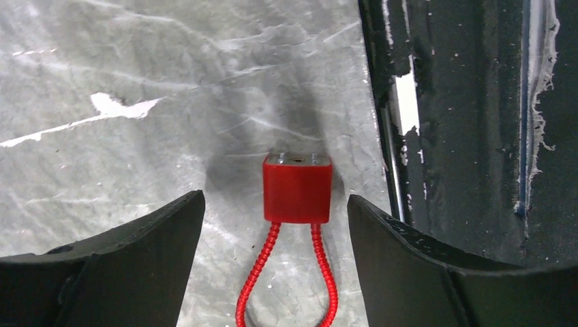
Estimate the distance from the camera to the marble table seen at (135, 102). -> 5.7 in
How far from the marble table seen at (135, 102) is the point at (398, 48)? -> 5.1 in
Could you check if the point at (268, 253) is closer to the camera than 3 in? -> No
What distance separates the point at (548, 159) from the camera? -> 5.9 in
